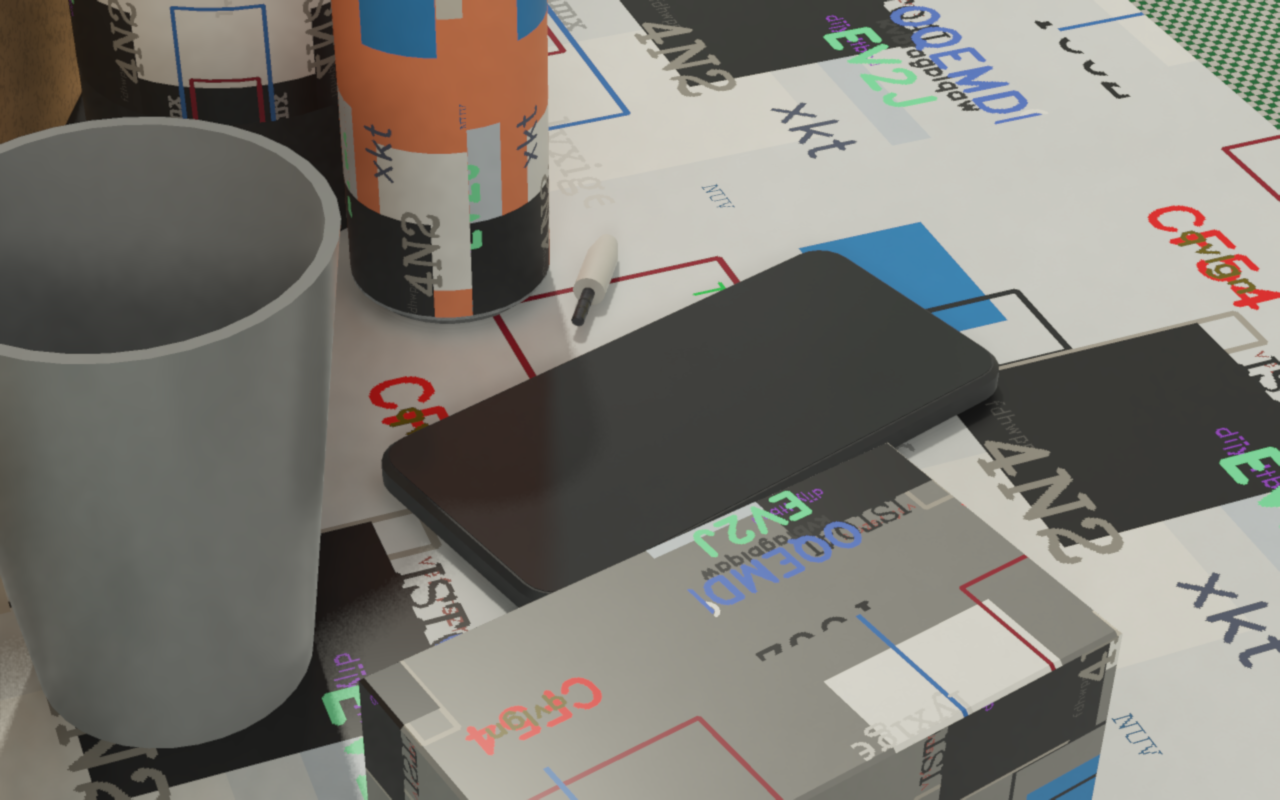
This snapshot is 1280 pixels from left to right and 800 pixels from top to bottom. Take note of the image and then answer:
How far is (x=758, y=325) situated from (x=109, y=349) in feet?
0.572

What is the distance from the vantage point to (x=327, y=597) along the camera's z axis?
0.544m

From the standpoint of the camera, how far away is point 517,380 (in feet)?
1.999

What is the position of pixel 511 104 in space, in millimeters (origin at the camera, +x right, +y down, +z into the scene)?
(-32, -72, 592)

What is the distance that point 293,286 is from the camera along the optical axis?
44.9cm

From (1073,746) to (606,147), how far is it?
0.996 ft

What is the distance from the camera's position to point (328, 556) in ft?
1.822

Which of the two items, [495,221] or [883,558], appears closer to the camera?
[883,558]

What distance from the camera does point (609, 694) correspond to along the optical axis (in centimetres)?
41.6

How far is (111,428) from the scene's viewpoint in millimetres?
441

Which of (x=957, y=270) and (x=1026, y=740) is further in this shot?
(x=957, y=270)

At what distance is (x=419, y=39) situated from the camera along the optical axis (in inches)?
22.55

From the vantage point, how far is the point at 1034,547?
22.10 inches

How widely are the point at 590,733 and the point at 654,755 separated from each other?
0.012 metres

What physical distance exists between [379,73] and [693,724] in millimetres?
229

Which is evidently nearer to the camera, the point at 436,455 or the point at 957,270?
the point at 436,455

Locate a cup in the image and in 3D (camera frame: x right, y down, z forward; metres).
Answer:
[166, 442], at (-0.088, 0.008, 0.446)

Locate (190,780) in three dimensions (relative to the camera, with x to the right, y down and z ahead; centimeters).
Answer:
(-9.3, 7.9, 49.9)
